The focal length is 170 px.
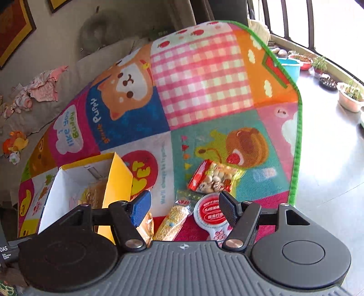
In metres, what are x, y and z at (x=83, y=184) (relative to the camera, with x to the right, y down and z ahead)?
(-0.238, 0.072, 0.344)

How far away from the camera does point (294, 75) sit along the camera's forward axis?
2.600 ft

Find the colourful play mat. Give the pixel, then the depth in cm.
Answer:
[202,80], 33.4 cm

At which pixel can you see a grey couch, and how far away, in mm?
(68,75), 832 mm

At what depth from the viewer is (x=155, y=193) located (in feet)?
0.987

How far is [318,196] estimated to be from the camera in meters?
0.681

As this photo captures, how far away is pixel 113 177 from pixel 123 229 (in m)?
0.216

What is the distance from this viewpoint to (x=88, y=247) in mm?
49

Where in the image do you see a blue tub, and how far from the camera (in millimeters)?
(289, 67), 733 millimeters

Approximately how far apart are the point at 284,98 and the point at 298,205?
2.083 ft

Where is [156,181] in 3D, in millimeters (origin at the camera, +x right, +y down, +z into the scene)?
(-56, 52, 319)

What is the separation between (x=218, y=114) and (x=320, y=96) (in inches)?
60.73

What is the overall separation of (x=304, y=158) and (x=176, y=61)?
3.096 ft

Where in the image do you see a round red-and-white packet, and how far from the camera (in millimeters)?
(211,215), 235 millimeters

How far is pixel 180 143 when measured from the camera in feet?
1.179

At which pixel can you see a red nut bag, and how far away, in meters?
(213, 176), 0.273 meters

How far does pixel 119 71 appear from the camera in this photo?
36.7 centimetres

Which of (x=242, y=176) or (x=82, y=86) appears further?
(x=82, y=86)

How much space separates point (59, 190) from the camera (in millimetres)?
282

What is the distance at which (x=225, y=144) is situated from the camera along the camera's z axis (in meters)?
0.326

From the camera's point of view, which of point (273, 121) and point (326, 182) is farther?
point (326, 182)

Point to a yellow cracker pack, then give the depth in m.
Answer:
(174, 222), 0.233 m

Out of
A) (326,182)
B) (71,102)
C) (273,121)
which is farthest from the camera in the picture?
(326,182)
